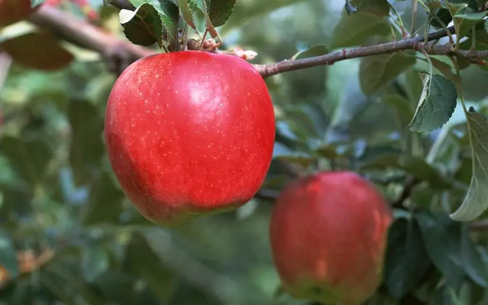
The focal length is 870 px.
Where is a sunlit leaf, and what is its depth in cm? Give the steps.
Position in the image: (434, 104)
Endpoints: (423, 132), (444, 77)
Span in pixels = sqrt((444 - 423)^2 + (132 - 77)^2) = 59 px
True span ≈ 2.9 cm
Distance = focal length * true span / span in pixels = 870 * 2.9 / 59 = 42.8 cm
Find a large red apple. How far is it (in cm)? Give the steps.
Position in the image: (189, 133)
Endpoints: (139, 210), (238, 58)
Span in pixels = sqrt((238 - 139)^2 + (210 - 58)^2) = 181 px
True span ≈ 8.8 cm
Distance = focal length * true span / span in pixels = 870 * 8.8 / 181 = 42.3 cm
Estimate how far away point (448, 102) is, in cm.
43.5
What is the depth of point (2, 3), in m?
0.56
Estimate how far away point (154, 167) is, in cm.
42.3
